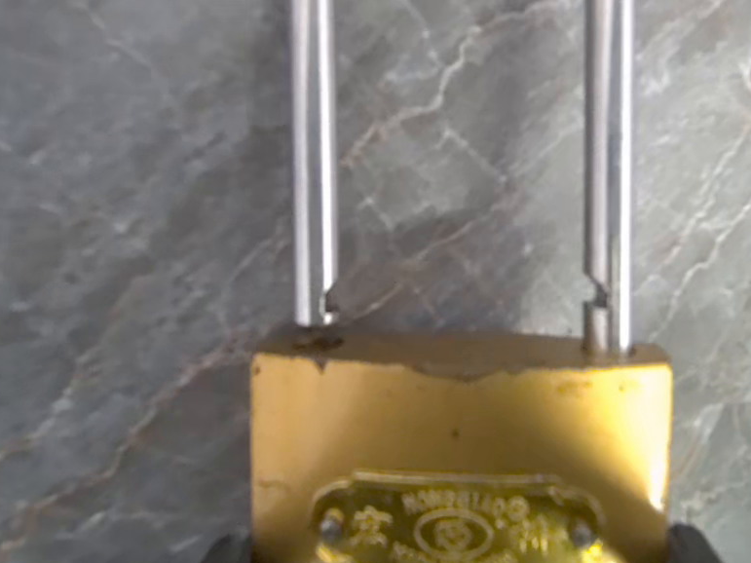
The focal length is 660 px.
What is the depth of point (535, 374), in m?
0.083
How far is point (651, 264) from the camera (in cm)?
11.8
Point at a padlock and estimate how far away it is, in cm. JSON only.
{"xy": [454, 464], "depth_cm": 8.2}
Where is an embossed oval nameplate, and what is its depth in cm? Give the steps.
Position in the image: (422, 529)
Edge pixels: (314, 526), (598, 533)
Apparent size = sqrt((598 - 314)^2 + (533 - 526)^2) = 284 px
True size ≈ 3.6 cm
Distance from the camera = focal length * true size / apparent size = 660 * 3.6 / 284 = 8.4 cm
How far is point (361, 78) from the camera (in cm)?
9.7
